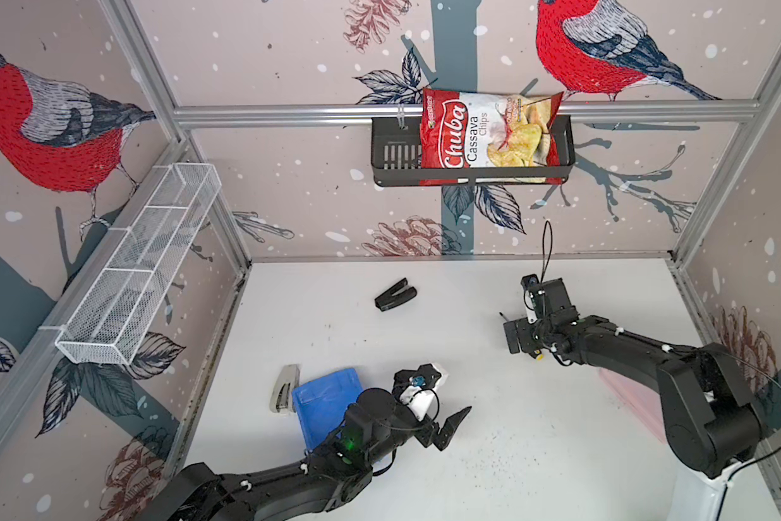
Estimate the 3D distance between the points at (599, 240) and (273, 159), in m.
0.853
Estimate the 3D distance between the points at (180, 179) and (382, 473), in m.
0.703
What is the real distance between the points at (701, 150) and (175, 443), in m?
1.311
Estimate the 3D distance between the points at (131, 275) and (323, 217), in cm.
48.7
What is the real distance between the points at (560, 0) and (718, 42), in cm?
31.6
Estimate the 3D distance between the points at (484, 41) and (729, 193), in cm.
67.2
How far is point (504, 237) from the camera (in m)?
1.230
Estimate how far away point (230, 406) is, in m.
0.958
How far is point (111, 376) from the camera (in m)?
0.793
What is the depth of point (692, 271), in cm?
125.6
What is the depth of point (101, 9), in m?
0.774
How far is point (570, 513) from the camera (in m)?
0.835
